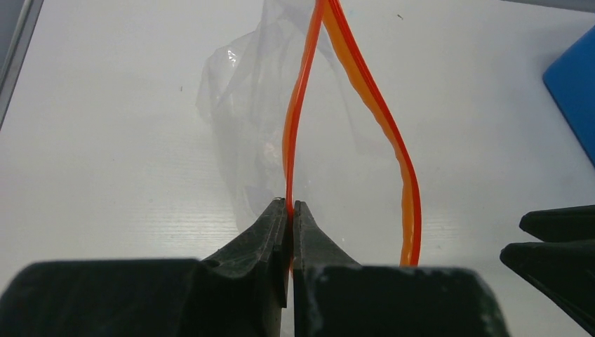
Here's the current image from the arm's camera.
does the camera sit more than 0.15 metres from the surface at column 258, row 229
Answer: no
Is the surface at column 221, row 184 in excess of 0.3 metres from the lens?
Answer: yes
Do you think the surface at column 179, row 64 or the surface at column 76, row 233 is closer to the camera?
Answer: surface at column 76, row 233
